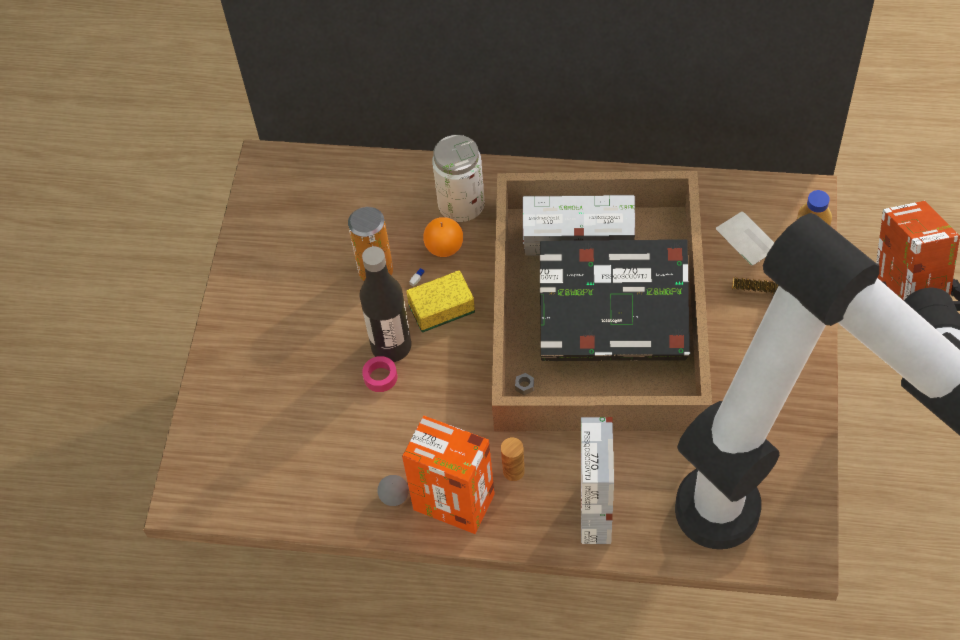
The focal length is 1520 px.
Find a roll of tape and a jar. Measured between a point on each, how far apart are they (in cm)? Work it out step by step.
Roll of tape: at (376, 365), depth ≈ 219.6 cm
Jar: at (458, 178), depth ≈ 223.8 cm
Difference across the image ≈ 29.9 cm
Depth difference = 223.8 - 219.6 = 4.2 cm
Straight-line distance = √(difference across the image² + depth difference²) = √(29.9² + 4.2²) = 30.2 cm
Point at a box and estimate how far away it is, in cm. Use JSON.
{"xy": [449, 474], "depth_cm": 192.5}
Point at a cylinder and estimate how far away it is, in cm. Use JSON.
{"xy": [512, 459], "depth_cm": 204.0}
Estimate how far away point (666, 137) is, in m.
2.450
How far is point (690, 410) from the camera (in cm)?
207.3
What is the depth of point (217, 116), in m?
3.475
